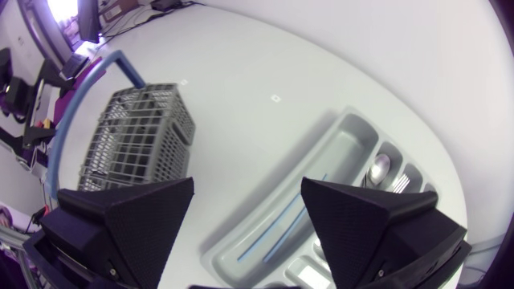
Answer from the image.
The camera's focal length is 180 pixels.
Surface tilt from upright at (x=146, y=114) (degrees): 90
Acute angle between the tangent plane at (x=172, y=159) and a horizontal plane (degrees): 89
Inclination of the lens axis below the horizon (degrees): 63
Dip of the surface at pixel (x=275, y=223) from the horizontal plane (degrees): 0
